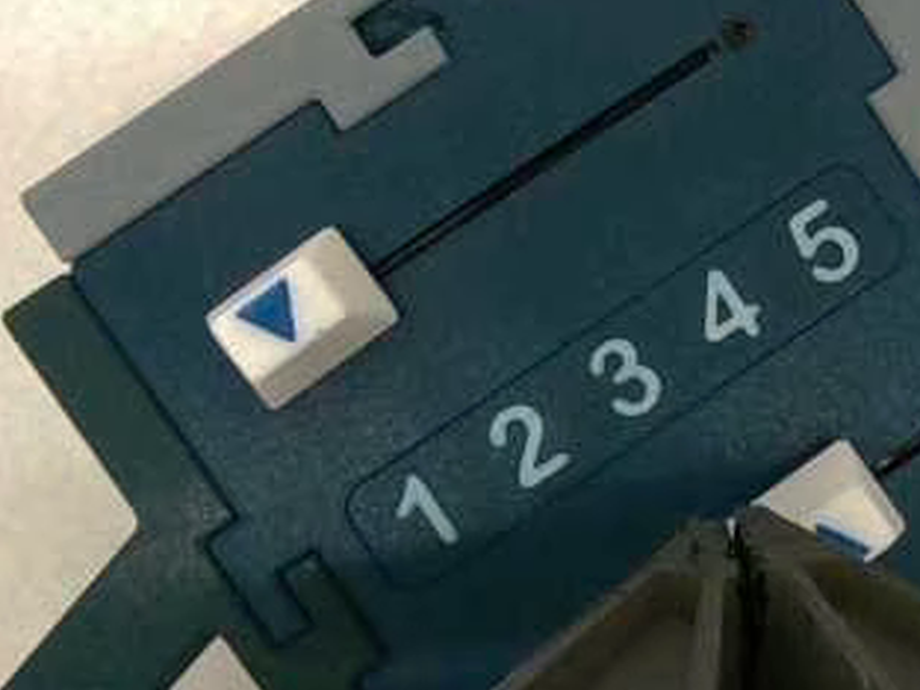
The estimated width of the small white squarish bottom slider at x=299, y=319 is 0.019 meters.
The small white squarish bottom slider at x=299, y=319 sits 0.143 meters from the camera.
